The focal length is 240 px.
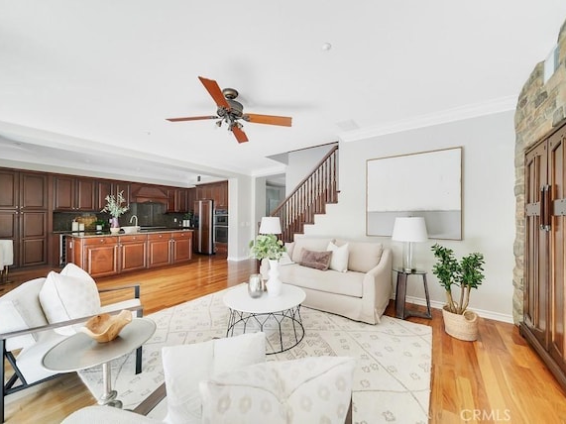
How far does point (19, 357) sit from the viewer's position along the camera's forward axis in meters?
1.74

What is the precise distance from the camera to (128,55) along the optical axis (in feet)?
6.94

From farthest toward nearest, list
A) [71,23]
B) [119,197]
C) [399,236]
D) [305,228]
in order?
[119,197] > [305,228] > [399,236] > [71,23]

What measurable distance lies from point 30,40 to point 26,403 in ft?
8.73

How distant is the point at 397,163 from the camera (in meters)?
3.62

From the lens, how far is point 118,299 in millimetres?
3735

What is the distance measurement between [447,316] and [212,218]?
262 inches

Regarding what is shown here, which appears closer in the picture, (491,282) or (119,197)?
(491,282)

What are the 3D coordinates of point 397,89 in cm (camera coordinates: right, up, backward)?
(127, 135, -263)

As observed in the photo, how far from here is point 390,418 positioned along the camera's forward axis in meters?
1.55

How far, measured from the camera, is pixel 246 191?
7175mm

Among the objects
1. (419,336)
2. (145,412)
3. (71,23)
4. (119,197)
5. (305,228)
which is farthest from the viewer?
(119,197)

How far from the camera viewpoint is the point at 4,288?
4.19 m

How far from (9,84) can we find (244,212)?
5044 mm

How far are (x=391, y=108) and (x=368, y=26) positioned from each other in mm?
1560

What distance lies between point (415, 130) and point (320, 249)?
2.27 metres

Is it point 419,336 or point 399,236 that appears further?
point 399,236

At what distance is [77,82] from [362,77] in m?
2.87

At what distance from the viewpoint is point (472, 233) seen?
3.09 meters

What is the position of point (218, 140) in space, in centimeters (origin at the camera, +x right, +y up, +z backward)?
(-114, 128, -437)

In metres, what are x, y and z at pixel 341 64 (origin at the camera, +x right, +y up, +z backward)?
(0.54, 1.35, -2.21)

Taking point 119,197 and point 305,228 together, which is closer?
point 305,228

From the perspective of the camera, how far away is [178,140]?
14.2 ft
